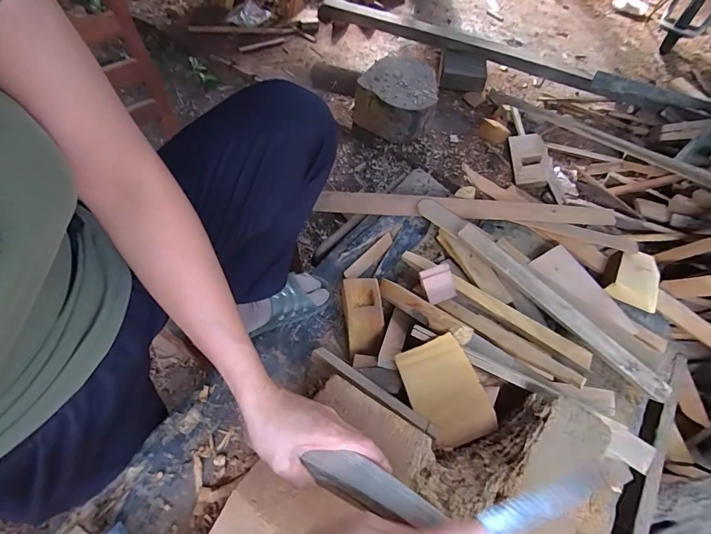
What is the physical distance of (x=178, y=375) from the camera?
1264mm

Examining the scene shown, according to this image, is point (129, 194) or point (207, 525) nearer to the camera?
point (129, 194)

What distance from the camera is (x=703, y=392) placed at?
1.066 m

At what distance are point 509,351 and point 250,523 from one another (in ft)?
1.394

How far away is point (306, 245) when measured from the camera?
1.558 meters

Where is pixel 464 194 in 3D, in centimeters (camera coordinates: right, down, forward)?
(24.3, -16.2, 81.0)

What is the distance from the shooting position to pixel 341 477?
0.362 meters

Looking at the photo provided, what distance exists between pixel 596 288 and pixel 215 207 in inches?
28.24

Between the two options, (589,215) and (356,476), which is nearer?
(356,476)

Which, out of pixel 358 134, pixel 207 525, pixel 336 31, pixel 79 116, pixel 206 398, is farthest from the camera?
pixel 336 31

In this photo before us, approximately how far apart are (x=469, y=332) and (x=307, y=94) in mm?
404

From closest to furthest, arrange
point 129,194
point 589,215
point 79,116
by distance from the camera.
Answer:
point 79,116, point 129,194, point 589,215

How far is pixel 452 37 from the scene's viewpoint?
2052 mm

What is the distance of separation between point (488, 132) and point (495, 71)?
60.7 centimetres

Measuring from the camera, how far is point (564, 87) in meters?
2.038

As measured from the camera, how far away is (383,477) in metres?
0.360

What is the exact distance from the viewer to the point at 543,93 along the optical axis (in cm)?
212.0

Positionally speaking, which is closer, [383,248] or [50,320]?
[50,320]

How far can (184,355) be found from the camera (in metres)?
1.279

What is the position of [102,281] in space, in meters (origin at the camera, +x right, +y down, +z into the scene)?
(-0.241, 0.013, 0.363)

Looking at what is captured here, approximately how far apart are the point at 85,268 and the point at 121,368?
0.329ft

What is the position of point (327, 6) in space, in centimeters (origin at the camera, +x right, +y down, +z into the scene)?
(-15.9, -151.4, 211.2)

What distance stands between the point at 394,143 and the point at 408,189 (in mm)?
989
